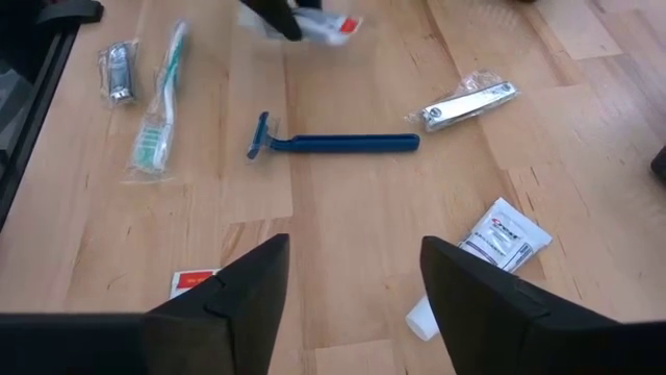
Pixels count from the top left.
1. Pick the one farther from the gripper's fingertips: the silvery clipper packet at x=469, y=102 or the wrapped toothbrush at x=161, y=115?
wrapped toothbrush
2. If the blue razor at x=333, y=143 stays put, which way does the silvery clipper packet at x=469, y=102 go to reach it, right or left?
left
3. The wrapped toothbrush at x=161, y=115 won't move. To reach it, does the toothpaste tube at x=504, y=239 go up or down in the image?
up
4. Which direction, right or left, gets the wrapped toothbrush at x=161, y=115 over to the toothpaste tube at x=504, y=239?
right
